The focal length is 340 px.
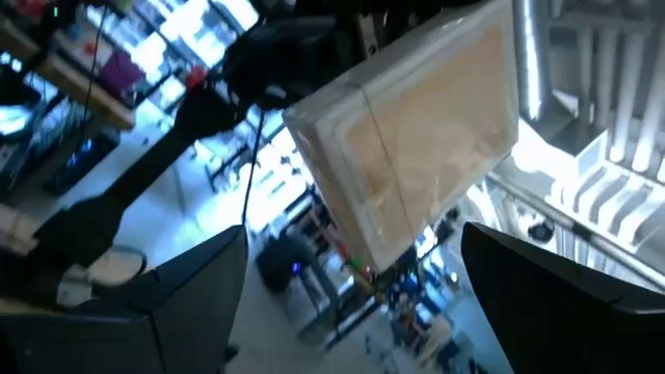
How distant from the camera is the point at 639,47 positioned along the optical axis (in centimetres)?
217.9

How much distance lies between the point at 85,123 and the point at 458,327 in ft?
15.001

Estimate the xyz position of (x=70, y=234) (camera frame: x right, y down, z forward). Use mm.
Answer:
(-380, 71, 487)

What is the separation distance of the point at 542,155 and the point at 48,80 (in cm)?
335.6

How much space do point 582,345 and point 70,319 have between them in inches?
3.31

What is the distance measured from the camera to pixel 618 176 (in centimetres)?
301.8

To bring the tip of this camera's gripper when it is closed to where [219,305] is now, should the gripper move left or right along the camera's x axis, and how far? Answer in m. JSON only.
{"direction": "left", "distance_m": 0.038}

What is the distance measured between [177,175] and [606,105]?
14.115ft

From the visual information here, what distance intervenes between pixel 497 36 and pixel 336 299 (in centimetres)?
394.4

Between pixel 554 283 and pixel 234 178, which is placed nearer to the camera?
pixel 554 283

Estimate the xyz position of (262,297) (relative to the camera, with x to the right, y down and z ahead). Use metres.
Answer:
(-0.720, 1.174, 3.540)

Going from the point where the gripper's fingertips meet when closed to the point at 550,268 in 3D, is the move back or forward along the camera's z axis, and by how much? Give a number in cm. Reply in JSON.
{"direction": "back", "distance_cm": 3.6}

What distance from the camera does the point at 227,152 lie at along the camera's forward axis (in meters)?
5.044

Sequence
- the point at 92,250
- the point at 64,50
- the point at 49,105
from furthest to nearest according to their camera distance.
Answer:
the point at 49,105 > the point at 64,50 > the point at 92,250

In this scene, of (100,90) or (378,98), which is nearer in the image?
(378,98)

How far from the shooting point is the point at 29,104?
1947 mm

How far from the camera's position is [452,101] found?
0.394 feet

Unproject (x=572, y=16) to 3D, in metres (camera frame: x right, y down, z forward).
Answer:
(1.706, -1.199, 2.365)

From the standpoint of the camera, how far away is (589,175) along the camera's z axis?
311.5cm

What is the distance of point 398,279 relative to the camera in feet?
15.096

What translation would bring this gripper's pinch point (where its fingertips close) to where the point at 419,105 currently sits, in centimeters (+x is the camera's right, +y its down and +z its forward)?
(1.9, -4.5, 0.4)

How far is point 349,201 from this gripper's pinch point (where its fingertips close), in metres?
0.015

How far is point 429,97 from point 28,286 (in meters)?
0.624

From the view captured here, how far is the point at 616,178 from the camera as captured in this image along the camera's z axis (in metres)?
3.022

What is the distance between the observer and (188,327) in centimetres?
6.9

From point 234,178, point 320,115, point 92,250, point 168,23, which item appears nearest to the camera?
point 320,115

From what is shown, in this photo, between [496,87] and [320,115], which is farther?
[496,87]
